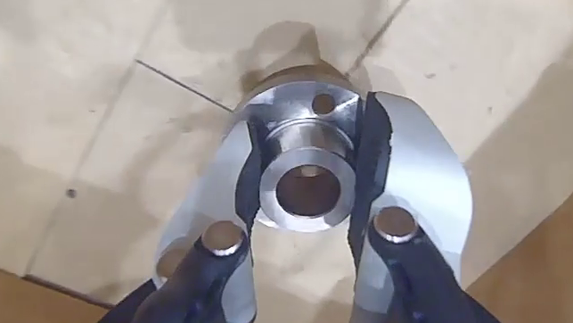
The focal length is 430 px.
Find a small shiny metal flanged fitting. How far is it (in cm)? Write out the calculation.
Pixel: (303, 197)
Endpoints: (297, 67), (297, 231)
Span in the image = 231 − 67 = 164 px
Actual span ≈ 4.9 cm
Distance from the camera = focal length × actual span ÷ span in the image = 430 × 4.9 ÷ 164 = 12.8 cm
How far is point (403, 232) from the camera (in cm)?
8.7
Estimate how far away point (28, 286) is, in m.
0.17
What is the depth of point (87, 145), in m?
0.15
